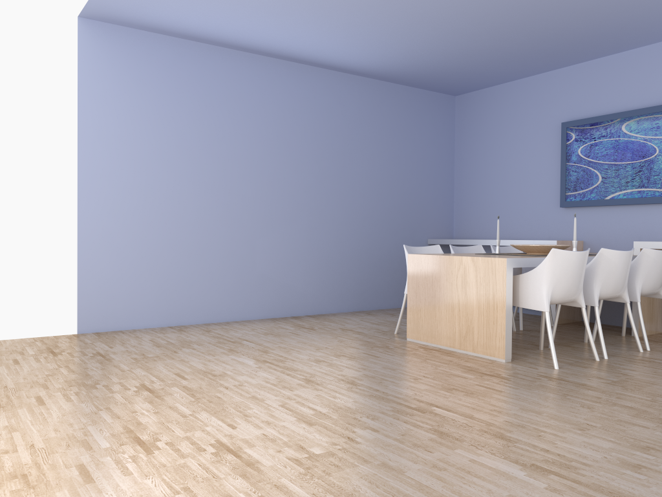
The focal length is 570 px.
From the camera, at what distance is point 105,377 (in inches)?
135

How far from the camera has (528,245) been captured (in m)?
4.76

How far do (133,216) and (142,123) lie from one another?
847mm

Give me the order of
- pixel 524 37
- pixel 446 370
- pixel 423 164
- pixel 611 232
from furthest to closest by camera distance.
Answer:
pixel 423 164 > pixel 611 232 > pixel 524 37 > pixel 446 370

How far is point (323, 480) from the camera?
2002mm

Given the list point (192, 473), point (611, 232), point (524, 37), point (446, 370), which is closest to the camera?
point (192, 473)

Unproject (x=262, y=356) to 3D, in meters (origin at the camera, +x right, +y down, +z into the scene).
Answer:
(-0.49, 0.77, 4.08)

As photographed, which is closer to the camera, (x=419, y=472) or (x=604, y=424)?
(x=419, y=472)

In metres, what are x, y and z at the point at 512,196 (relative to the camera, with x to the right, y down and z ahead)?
(2.13, -0.61, 6.71)

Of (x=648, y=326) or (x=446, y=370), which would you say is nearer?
(x=446, y=370)

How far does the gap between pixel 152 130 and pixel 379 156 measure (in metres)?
2.66

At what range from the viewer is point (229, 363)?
12.6 ft

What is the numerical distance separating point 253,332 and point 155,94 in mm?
2345

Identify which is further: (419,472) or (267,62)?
(267,62)

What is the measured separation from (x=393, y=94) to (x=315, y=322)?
2955mm

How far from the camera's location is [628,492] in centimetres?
193

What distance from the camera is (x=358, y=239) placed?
21.7ft

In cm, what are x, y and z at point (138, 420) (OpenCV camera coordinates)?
(-88, 79, 263)

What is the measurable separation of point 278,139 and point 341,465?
4346 mm

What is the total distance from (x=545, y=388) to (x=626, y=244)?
9.81 ft

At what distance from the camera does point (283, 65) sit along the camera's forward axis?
5.99m

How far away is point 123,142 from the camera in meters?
5.10

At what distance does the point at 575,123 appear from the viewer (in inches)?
235
